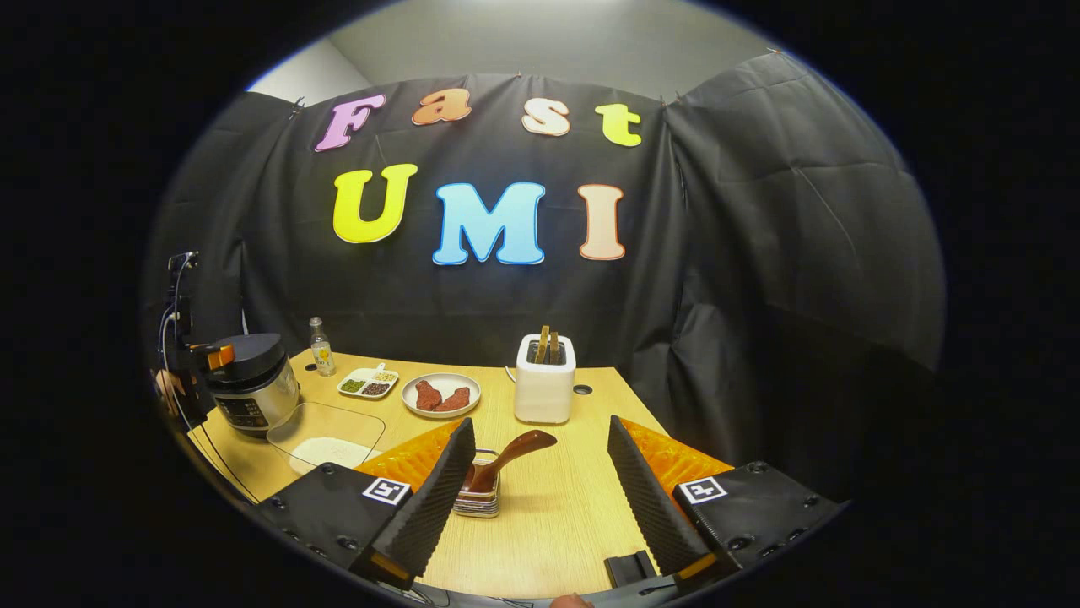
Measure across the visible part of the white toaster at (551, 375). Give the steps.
True span ≈ 11.2 cm
Edges: (516, 372), (574, 377)
Span in pixels = √((574 − 516)² + (377 − 372)²) = 58 px
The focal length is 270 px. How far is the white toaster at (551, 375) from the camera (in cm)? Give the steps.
Depth = focal length × true span ÷ span in pixels = 270 × 11.2 ÷ 58 = 52.1 cm
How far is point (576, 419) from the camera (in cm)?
54.2
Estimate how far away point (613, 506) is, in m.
0.285
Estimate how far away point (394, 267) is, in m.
0.793
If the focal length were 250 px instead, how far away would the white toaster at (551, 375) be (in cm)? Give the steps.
Depth = focal length × true span ÷ span in pixels = 250 × 11.2 ÷ 58 = 48.3 cm
